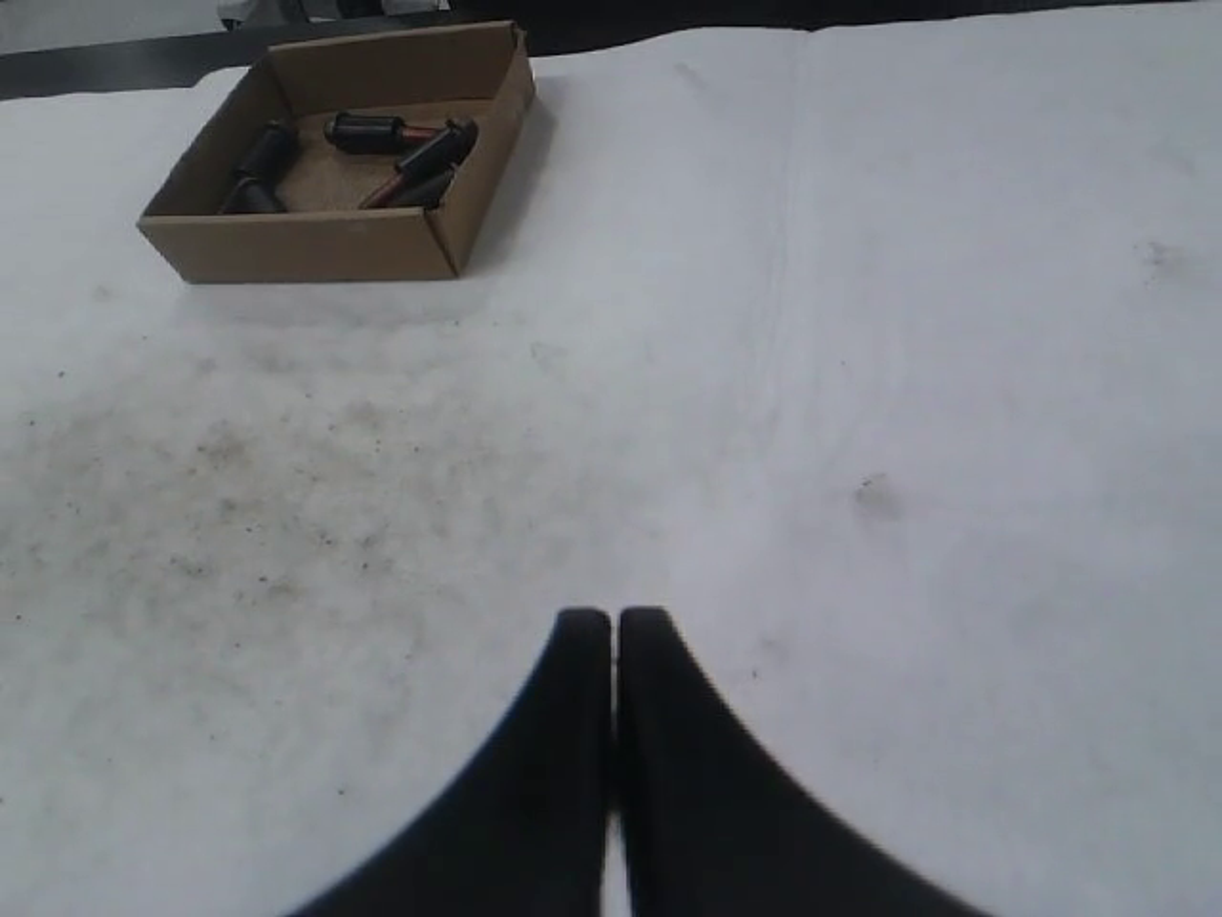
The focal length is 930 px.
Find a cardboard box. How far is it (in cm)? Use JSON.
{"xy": [426, 75], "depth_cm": 52.2}
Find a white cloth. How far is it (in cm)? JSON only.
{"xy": [821, 354], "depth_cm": 35.6}
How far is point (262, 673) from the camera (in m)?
0.32
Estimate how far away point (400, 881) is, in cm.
6.3
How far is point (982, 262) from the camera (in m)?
0.37
